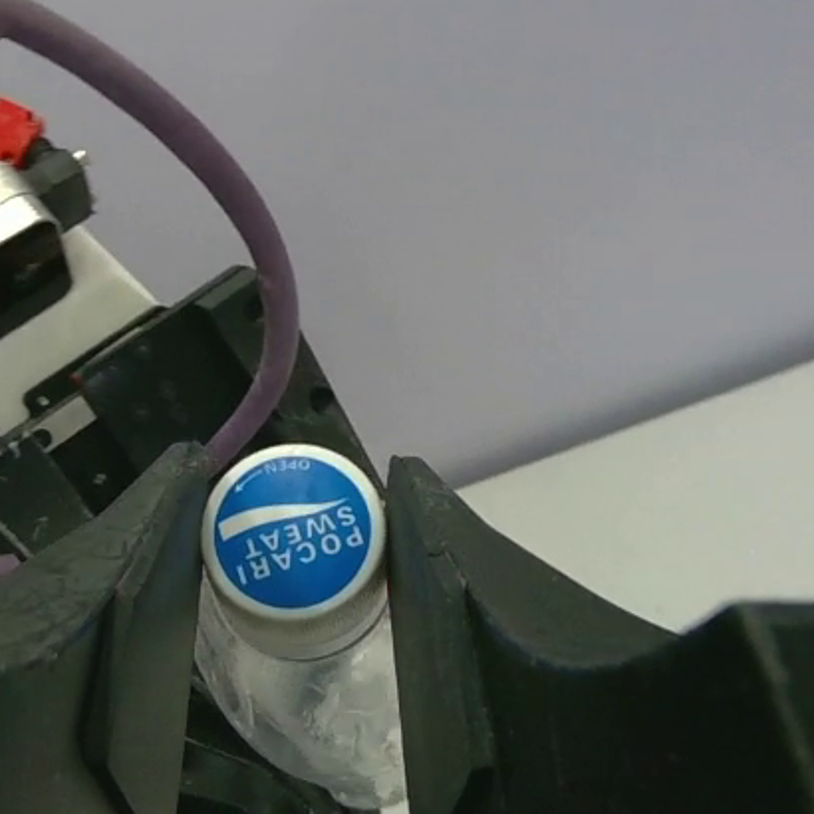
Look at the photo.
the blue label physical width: 0.9 in
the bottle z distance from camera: 4.9 in
